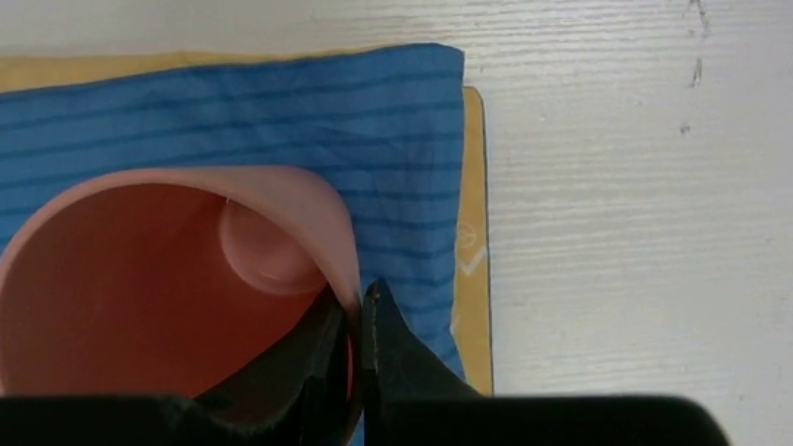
To be level with the pink cup @ (156, 285), the gripper must still advance 17 mm.
To be in line with the pink cup @ (156, 285), the fingertips should slide 63 mm left.
